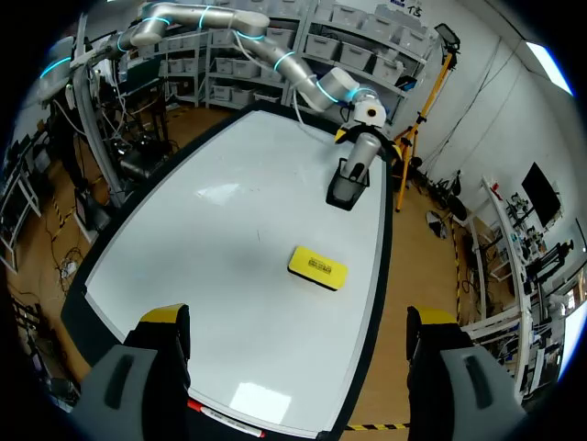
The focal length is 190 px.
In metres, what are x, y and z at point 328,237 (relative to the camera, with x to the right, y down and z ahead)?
(0.068, 0.028, 0.427)

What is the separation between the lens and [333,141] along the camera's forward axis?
2.228 feet

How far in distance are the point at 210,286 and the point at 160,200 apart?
0.839 ft

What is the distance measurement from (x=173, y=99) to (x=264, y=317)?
3364 millimetres

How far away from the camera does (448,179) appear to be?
210.1 centimetres

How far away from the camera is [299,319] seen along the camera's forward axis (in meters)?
0.32

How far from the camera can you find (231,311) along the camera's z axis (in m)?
0.30

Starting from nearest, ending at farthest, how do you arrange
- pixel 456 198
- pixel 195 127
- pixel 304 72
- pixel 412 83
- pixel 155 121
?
pixel 304 72 → pixel 412 83 → pixel 155 121 → pixel 456 198 → pixel 195 127

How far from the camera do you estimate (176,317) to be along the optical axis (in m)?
0.07

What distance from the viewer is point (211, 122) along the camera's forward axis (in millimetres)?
1974

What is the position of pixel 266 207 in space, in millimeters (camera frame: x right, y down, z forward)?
(-73, -41, 438)

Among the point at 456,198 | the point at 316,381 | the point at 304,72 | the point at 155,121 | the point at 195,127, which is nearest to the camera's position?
the point at 316,381

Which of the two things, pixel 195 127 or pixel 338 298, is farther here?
pixel 195 127

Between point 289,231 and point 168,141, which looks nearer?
point 289,231

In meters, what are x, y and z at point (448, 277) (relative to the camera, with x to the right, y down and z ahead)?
(1.472, 0.511, 1.433)

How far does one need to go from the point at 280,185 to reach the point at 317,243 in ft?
0.60

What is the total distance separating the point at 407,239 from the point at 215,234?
1679 mm

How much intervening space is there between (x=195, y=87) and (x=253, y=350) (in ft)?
9.77

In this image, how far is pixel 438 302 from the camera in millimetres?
1257

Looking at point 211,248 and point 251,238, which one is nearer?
point 211,248

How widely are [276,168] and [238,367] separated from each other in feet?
1.57

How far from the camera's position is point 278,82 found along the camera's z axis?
1.68 m

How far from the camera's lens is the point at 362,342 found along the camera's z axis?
0.31 metres
